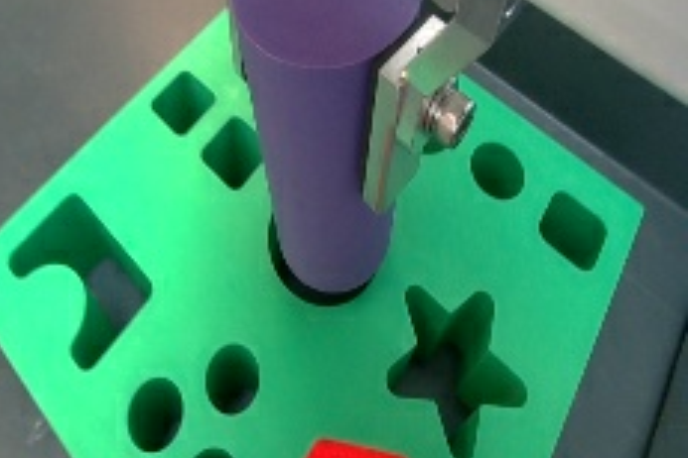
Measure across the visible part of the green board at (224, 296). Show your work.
Actual span ≈ 24.8 cm
Endpoints: (15, 217), (561, 424)
Span in pixels = √((561 - 15)² + (424 - 217)²) = 584 px
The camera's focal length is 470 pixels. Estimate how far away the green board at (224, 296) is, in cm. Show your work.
Distance = focal length · actual span / span in pixels = 470 · 24.8 / 584 = 20.0 cm
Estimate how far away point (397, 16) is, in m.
0.114
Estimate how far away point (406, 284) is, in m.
0.205
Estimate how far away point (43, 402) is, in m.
0.184
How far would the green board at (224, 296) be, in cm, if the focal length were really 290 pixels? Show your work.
Distance = focal length · actual span / span in pixels = 290 · 24.8 / 584 = 12.3 cm
